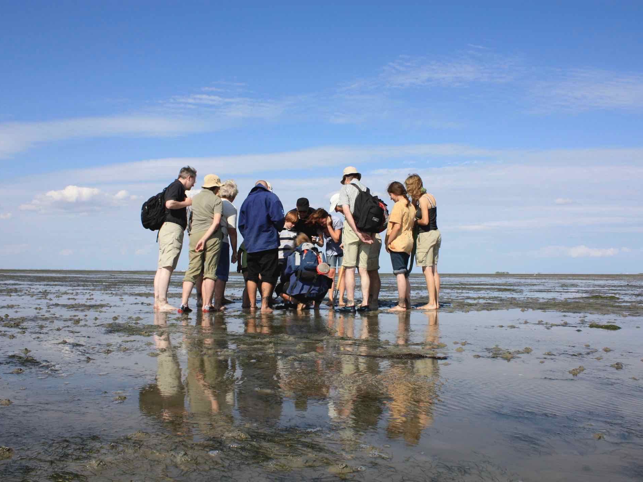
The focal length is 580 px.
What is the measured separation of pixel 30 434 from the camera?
261 cm

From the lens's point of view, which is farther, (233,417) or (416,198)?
(416,198)

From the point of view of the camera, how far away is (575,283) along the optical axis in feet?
89.1

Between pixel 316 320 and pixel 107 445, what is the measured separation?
545 centimetres

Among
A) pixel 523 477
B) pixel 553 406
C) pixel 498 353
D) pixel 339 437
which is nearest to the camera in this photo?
pixel 523 477

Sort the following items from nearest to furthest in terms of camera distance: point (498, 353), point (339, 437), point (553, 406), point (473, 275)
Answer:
point (339, 437) → point (553, 406) → point (498, 353) → point (473, 275)

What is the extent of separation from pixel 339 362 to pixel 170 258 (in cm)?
491

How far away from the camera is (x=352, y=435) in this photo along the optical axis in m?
2.67

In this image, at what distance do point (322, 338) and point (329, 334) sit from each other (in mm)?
346

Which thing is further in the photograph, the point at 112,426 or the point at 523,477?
the point at 112,426

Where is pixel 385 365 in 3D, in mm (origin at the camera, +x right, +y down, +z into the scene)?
(491, 947, 4464)

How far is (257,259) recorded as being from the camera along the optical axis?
901 cm

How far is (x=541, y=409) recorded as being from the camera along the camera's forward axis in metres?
3.26

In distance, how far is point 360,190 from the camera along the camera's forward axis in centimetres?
925

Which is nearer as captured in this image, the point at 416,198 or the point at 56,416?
the point at 56,416

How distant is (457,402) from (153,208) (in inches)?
258

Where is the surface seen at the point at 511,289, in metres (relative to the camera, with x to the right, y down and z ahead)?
(6.18, 1.59, 19.01)

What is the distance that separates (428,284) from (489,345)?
4037 millimetres

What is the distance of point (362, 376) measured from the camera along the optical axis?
4.01 metres

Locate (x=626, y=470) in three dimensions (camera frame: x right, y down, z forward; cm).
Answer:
(120, 90, 229)

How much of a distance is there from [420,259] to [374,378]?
5681mm

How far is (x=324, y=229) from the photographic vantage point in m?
9.99

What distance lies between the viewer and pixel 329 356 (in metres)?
4.82
